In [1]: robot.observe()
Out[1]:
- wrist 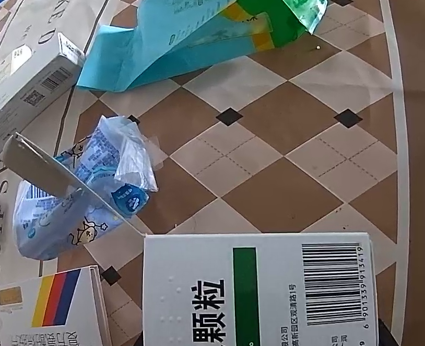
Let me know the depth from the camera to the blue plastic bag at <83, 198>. 18.2 cm
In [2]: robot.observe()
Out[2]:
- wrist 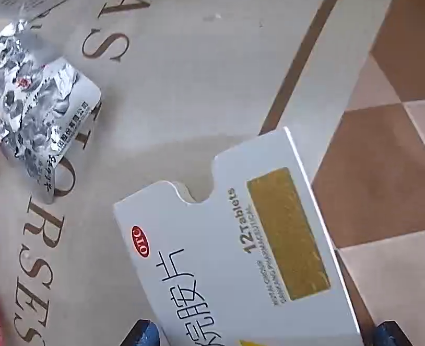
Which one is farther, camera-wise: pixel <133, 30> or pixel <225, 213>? Pixel <133, 30>
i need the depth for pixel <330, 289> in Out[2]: 9.2 cm
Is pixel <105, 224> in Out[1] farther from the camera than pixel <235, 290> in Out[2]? Yes
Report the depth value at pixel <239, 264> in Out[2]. 10.1 cm
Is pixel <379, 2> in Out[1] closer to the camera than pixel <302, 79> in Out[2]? No
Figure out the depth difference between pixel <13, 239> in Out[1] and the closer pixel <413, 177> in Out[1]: 9.4 cm
